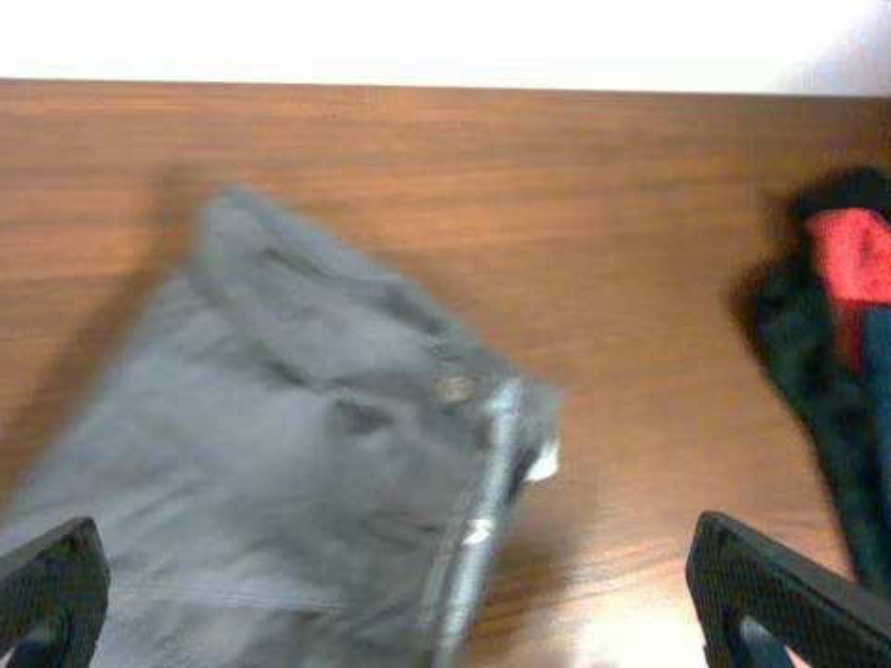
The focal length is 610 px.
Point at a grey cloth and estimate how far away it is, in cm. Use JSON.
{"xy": [303, 442], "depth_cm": 35.6}
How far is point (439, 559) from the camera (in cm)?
36.5
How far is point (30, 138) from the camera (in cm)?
40.0
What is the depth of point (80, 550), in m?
0.089
